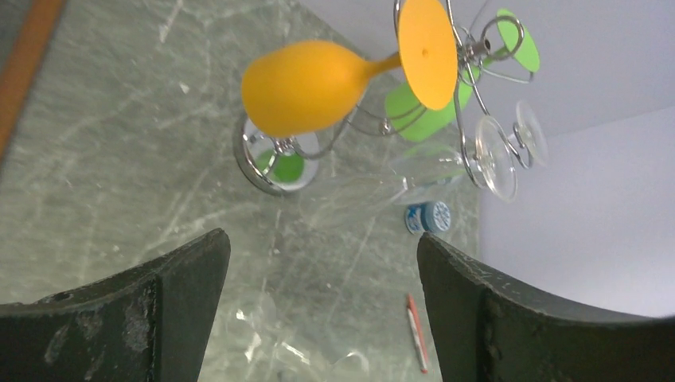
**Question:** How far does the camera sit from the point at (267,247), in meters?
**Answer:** 0.501 meters

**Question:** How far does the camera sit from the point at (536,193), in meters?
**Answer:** 0.890 meters

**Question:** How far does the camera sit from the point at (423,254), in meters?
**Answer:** 0.135 meters

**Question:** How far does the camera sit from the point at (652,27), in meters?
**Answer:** 0.576 meters

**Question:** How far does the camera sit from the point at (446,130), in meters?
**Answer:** 0.895 meters

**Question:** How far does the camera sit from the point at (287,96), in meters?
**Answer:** 0.279 meters

